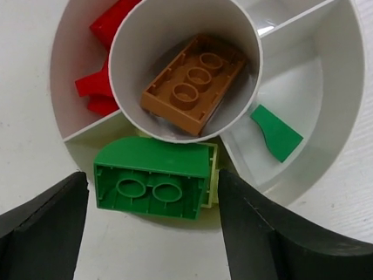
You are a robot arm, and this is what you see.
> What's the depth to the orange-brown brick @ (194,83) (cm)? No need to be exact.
17cm
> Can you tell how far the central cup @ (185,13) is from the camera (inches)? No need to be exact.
6in
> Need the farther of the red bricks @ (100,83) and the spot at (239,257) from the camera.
the red bricks @ (100,83)
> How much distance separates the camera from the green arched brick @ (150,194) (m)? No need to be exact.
0.16m
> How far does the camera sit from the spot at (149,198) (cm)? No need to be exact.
16cm
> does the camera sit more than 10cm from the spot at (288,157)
yep
